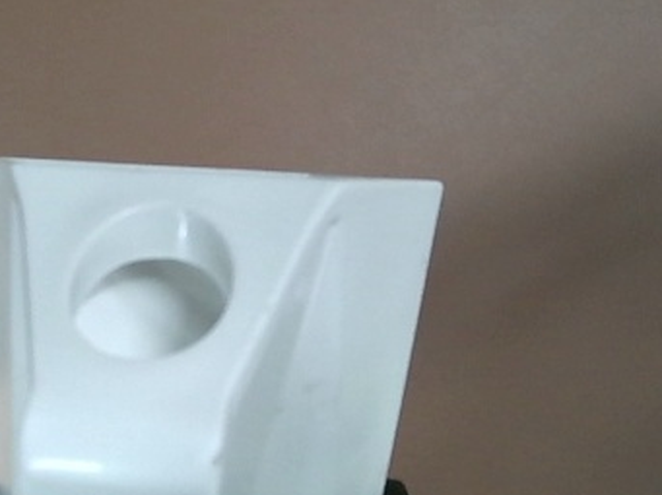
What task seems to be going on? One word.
Unclear
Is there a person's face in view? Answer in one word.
No
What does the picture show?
A white, smooth object with a round recess is seen up close against a plain brown surface.
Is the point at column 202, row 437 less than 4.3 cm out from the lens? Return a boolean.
False
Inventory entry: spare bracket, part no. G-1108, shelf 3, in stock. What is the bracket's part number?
The bracket's part number is G-1108.
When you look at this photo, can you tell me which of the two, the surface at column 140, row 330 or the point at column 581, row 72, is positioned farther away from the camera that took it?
The point at column 581, row 72
